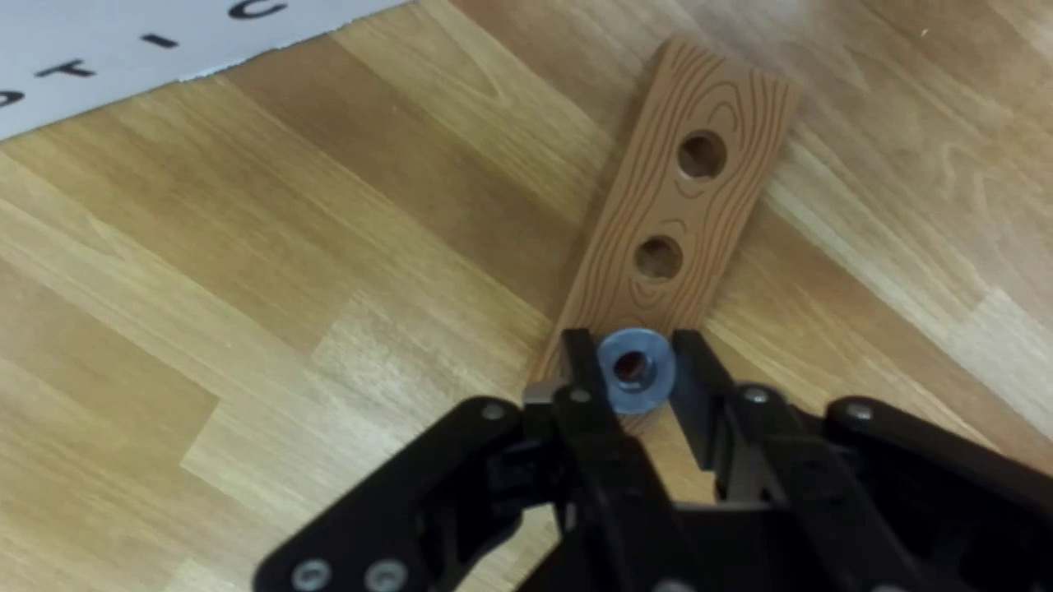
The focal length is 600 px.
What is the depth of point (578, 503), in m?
0.100
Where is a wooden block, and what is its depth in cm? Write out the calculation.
Pixel: (680, 209)
Opposite edges: (602, 206), (729, 257)
Size in pixels = sqrt((729 - 602)^2 + (257 - 206)^2) = 137 px
Actual size: about 4.1 cm
Distance from the camera = focal length * actual size / size in pixels = 600 * 4.1 / 137 = 18.0 cm
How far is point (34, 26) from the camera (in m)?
0.106
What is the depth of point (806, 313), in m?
0.186
